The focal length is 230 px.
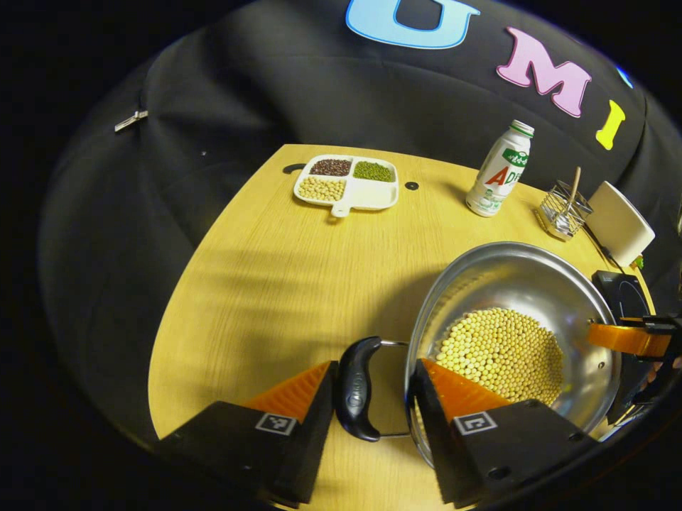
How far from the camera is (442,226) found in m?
0.303

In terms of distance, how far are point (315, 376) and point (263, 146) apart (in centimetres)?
57.3

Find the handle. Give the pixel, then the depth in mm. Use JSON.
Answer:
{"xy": [356, 389], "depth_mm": 102}

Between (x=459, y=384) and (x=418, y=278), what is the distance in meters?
0.159

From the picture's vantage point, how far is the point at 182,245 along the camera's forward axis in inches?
21.89

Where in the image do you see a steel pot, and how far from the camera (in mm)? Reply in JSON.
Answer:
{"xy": [546, 284], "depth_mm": 177}

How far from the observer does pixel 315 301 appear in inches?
8.51

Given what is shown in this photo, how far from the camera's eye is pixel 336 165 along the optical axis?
0.370 m

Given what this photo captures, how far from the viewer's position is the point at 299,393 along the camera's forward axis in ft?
0.311

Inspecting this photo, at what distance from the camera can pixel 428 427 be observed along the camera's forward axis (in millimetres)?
73

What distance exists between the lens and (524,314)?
0.633 ft

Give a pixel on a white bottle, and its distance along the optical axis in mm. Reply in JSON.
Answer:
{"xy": [500, 170], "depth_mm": 255}

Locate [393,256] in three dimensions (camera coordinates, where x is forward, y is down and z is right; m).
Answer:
(0.259, 0.001, 0.061)

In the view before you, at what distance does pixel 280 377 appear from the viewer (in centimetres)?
16.3

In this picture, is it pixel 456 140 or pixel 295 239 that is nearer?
pixel 295 239

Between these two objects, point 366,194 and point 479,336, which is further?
point 366,194

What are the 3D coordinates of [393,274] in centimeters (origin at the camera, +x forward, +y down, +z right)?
(24.2, 2.3, 5.7)

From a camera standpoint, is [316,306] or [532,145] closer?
[316,306]

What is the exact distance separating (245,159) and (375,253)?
48.6 centimetres

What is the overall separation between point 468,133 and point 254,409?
0.701m
